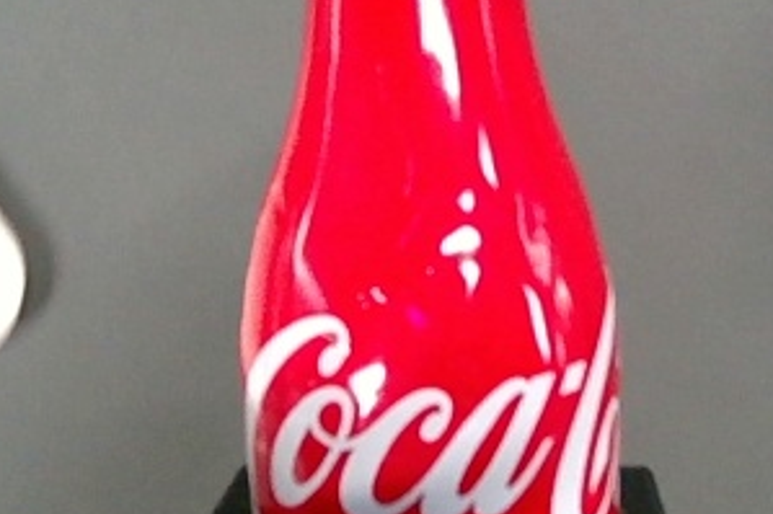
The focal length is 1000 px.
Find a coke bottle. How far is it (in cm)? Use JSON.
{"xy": [427, 313], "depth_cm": 11.4}
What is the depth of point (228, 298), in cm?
42.8
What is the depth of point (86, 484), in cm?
43.8
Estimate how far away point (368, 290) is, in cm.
11.5
